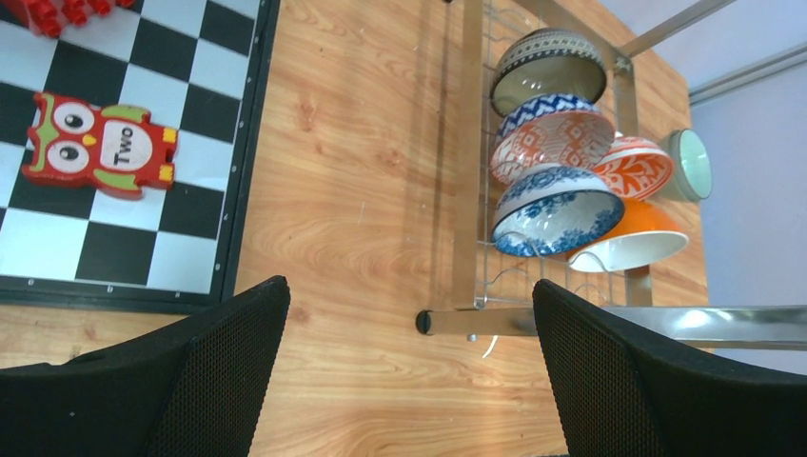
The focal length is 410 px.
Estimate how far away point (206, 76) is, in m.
0.292
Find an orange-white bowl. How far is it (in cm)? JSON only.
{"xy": [631, 249], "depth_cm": 46.2}
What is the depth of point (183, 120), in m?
0.279
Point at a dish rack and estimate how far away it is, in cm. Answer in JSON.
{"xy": [517, 19], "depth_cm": 55.5}
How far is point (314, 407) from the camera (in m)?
0.315
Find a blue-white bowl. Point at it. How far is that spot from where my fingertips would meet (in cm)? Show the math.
Where the fingertips would meet: pixel (408, 284), depth ≈ 14.9 cm
Blue-white bowl: pixel (559, 208), depth ≈ 41.8 cm
Forward = object depth − fingertip depth = 41.8 − 14.9 = 26.9 cm
Right of the fingertips ≈ 15.2 cm
Down from the fingertips ≈ -4.3 cm
Distance = √(forward² + right² + down²) = √(26.9² + 15.2² + (-4.3)²) = 31.2 cm
